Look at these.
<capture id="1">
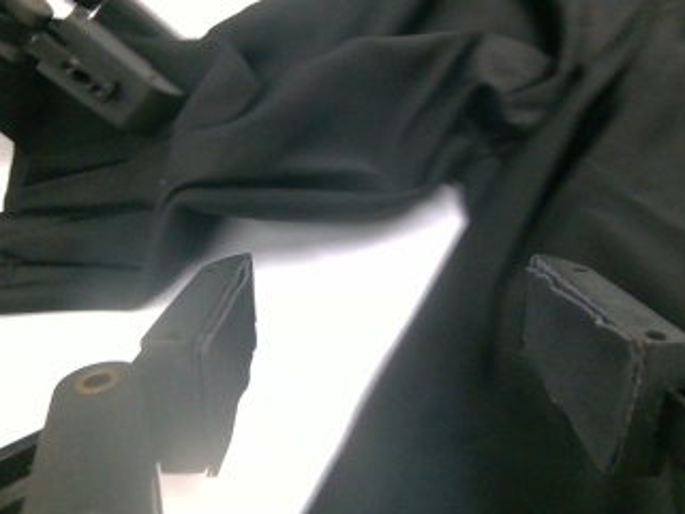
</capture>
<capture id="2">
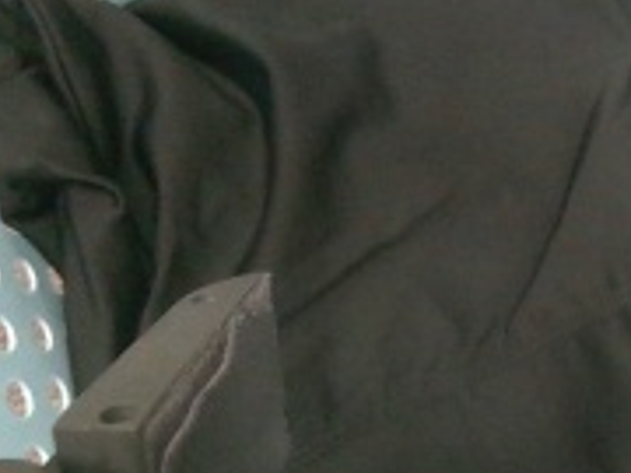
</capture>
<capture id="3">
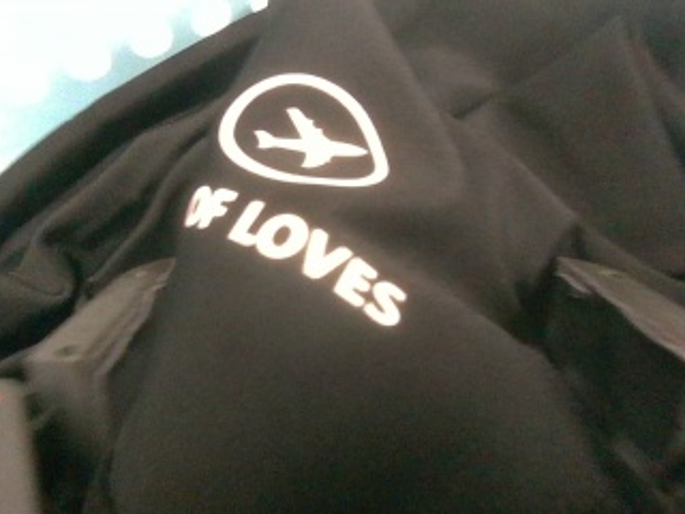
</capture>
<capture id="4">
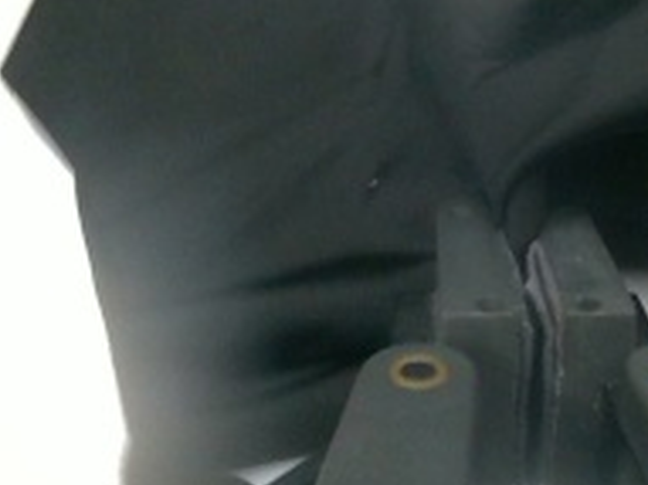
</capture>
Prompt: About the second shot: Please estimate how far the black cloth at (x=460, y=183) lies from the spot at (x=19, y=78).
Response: 11.6 centimetres

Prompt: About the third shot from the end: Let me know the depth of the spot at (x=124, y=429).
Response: 7.0 centimetres

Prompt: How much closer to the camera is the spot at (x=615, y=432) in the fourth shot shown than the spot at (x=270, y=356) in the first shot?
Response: 6.7 centimetres

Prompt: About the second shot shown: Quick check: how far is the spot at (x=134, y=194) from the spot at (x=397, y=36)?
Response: 8.4 centimetres

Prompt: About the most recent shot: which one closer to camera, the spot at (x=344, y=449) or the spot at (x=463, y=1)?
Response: The spot at (x=344, y=449)

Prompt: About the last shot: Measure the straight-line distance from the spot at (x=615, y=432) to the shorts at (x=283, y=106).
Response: 10.9 centimetres

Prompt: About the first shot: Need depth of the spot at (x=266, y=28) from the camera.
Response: 20.0 centimetres

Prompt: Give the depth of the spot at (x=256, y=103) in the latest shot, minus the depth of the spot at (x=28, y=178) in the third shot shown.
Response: 6.4 centimetres

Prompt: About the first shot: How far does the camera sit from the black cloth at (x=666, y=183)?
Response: 16.6 centimetres

